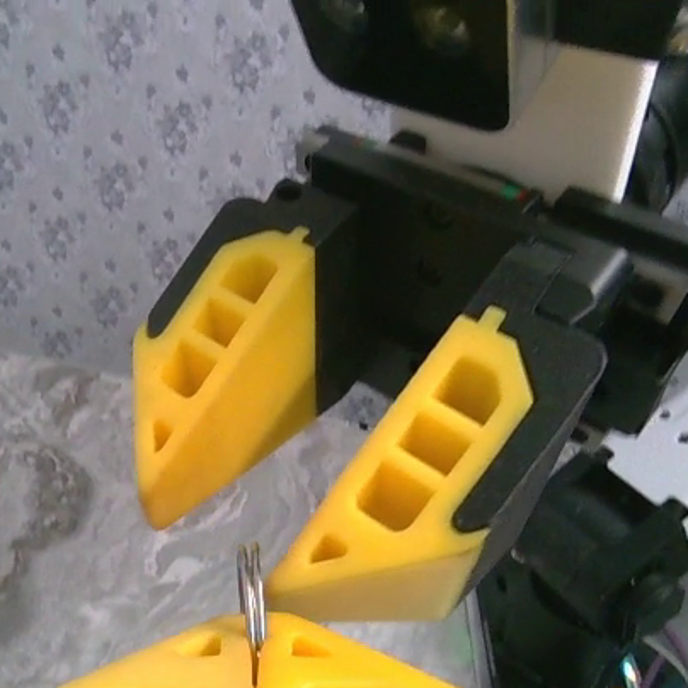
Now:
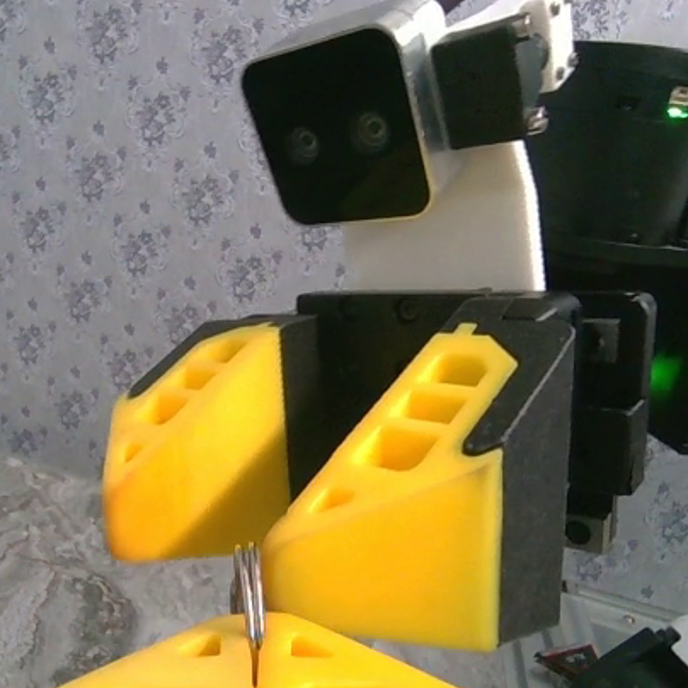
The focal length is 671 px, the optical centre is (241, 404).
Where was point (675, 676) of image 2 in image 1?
[606, 487]
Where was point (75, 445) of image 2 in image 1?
[16, 323]
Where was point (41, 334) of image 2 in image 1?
out of view
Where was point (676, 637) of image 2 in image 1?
[610, 455]
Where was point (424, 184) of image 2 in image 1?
moved
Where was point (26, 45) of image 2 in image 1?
out of view
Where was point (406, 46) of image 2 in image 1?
out of view
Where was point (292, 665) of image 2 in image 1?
on the gripper
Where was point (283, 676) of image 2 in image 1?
on the gripper
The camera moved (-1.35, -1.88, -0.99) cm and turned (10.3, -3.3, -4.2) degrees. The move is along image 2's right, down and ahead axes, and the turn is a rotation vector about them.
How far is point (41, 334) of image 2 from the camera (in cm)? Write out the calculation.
Match in image 1: out of view, so can't triangulate
Depth by eye: about 75.1 cm
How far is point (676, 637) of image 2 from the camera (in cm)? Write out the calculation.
Match in image 1: (610, 455)
Lens distortion: too large to triangulate
Depth by eye: about 35.5 cm
